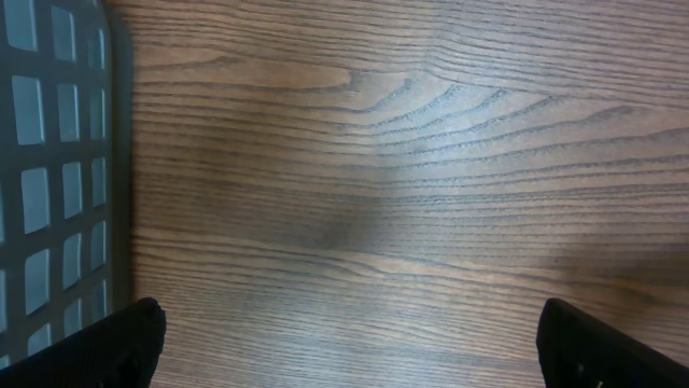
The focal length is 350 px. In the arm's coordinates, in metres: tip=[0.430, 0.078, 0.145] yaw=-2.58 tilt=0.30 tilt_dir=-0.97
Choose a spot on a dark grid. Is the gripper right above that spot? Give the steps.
Dark grid: pixel (27, 64)
Where the gripper would land: (347, 208)
Error right in the picture ≈ -0.123 m
Error up in the picture ≈ 0.076 m
Picture right, in the arm's axes = (cos(yaw), sin(yaw)) = (cos(-2.58), sin(-2.58)) = (-0.846, -0.533)
Picture up, in the arm's axes = (-sin(yaw), cos(yaw)) = (0.533, -0.846)
Move = error right · picture right + error up · picture up = -0.123 · (-0.846, -0.533) + 0.076 · (0.533, -0.846) = (0.145, 0.001) m
New position = tip + move = (0.430, 0.078) + (0.145, 0.001) = (0.575, 0.079) m
Length of the move = √(0.145² + 0.001²) = 0.145 m
Lined up (within 0.02 m)? 0.145 ≥ 0.02, so no
